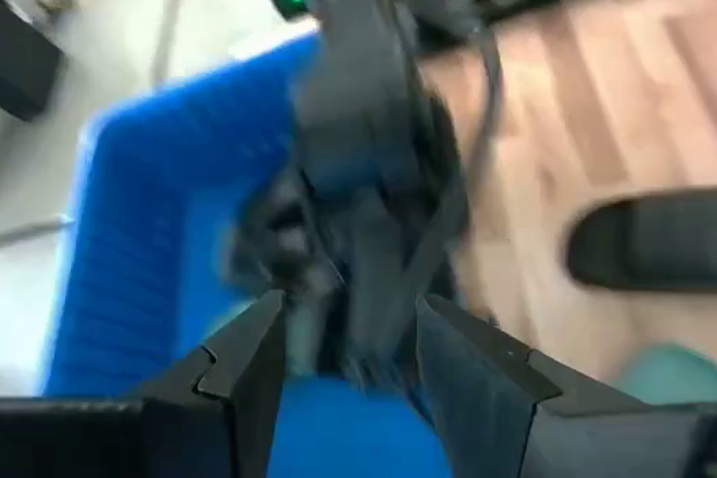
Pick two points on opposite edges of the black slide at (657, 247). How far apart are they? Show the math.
Real span ≈ 10.4 cm
Endpoints: (657, 193), (657, 291)
Apparent span = 291 − 193 = 98 px
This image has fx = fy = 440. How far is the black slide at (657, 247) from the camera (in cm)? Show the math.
Distance = focal length × real span / apparent span = 440 × 10.4 / 98 = 46.7 cm
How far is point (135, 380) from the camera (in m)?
0.559
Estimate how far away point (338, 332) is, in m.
0.501
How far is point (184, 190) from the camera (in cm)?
75.6
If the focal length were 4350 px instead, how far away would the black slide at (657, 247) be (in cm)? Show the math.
Distance = focal length × real span / apparent span = 4350 × 10.4 / 98 = 461.6 cm
